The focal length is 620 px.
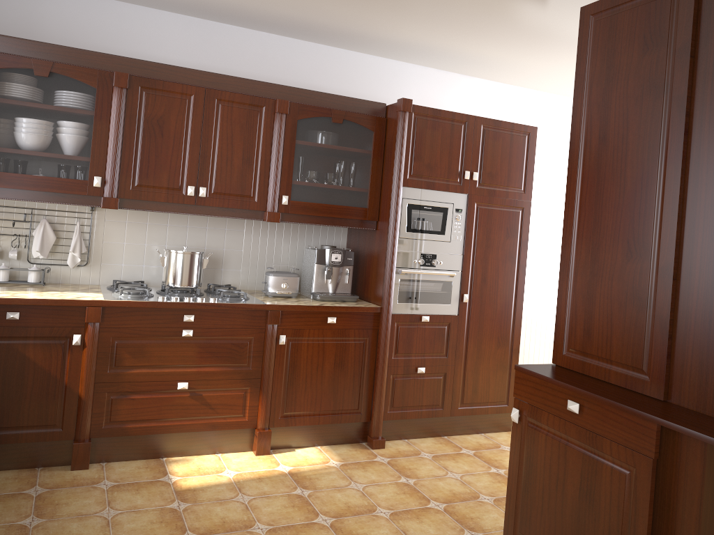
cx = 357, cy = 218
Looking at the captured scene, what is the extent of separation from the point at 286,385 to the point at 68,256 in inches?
55.0

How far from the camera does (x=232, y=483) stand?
2.93 metres

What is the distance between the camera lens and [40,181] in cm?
298

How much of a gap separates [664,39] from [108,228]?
294 cm

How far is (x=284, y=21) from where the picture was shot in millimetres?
3646

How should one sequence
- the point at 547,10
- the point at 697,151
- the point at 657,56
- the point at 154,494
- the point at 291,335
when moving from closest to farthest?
the point at 697,151
the point at 657,56
the point at 154,494
the point at 547,10
the point at 291,335

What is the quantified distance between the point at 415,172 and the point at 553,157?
5.60 ft

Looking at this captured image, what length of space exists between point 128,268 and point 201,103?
3.54 feet

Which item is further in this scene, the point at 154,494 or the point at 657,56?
the point at 154,494

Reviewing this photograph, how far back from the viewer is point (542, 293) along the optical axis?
487 centimetres

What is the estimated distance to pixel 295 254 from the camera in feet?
13.2

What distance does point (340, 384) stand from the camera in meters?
3.53

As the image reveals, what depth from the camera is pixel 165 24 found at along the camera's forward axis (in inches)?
144

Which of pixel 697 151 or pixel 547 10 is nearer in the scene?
pixel 697 151

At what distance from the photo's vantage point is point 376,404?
3.57m

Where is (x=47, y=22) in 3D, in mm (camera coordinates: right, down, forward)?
(-1703, -1076, 3387)

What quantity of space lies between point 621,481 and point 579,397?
0.28 meters

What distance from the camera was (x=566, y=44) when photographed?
3.63 m

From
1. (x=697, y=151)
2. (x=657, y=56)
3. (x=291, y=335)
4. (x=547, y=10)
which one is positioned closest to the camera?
(x=697, y=151)

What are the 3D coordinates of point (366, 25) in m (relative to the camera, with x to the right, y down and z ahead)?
(0.05, -1.13, 3.60)

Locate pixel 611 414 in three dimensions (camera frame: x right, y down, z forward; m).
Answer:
(0.79, 0.61, 1.92)

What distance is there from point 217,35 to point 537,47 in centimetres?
195

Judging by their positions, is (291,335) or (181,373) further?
(291,335)
